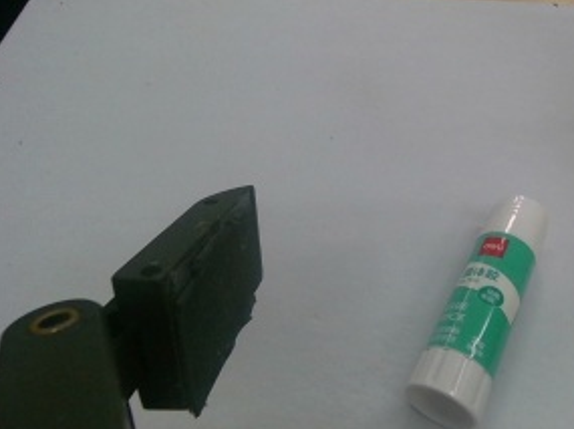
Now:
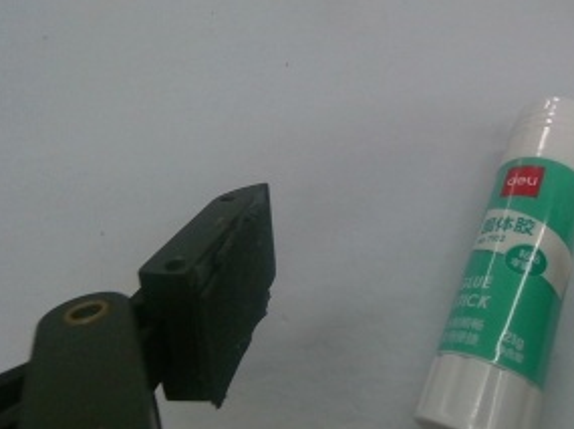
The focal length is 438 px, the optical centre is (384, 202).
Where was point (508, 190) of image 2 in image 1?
[483, 251]
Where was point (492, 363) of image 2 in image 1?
[466, 356]
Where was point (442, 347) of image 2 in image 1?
[429, 344]
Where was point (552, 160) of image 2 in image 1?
[515, 236]
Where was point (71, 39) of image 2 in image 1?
[166, 88]
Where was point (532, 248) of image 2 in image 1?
[496, 289]
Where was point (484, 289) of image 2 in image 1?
[462, 310]
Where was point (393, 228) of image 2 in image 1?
[398, 268]
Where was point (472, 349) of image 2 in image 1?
[452, 345]
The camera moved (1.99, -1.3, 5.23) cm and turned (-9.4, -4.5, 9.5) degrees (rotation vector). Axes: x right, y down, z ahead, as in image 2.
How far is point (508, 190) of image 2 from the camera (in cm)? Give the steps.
In image 1: (483, 251)
Lens distortion: small
Corrected for the turn = (483, 251) rotated by (9.4, 4.5, -9.5) degrees = (521, 159)
Disparity in y = 159 - 190 = -31 px
Pixels from centre = 159 - 202 = -43 px
Depth = (focal length * move down - pixels from centre * move ahead) / disparity = (438 * (-1.3) - (-43) * 5.23) / (-31) = (-569.4 - (-224.89)) / (-31) = -344.51 / (-31) = 11.1 cm
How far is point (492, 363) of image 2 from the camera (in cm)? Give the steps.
In image 1: (466, 356)
Lens distortion: small
Corrected for the turn = (466, 356) rotated by (9.4, 4.5, -9.5) degrees = (516, 264)
Disparity in y = 264 - 363 = -99 px
Pixels from centre = 264 - 202 = 62 px
Depth = (focal length * move down - pixels from centre * move ahead) / disparity = (438 * (-1.3) - 62 * 5.23) / (-99) = (-569.4 - 324.26) / (-99) = -893.66 / (-99) = 9.0 cm
